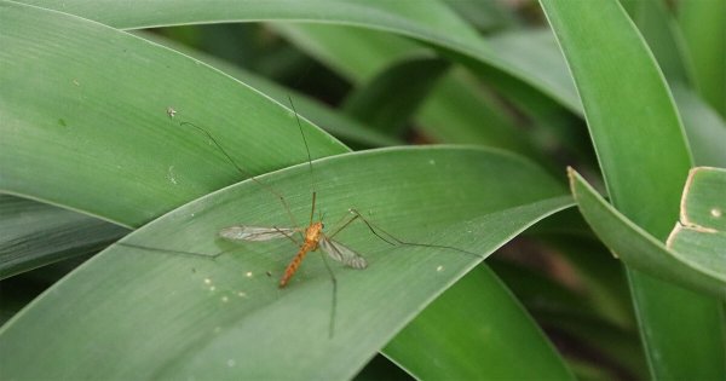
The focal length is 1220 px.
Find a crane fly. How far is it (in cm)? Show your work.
Pixel: (307, 235)
Opposite edges: (166, 111), (478, 257)
Size in pixels = √((478 - 166)² + (257 - 111)²) = 344 px
Physical size ≈ 7.3 cm
Depth = focal length · physical size / size in pixels = 1220 · 7.3 / 344 = 25.9 cm
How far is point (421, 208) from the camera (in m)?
0.28
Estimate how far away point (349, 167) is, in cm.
26.6
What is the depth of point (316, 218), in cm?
26.3
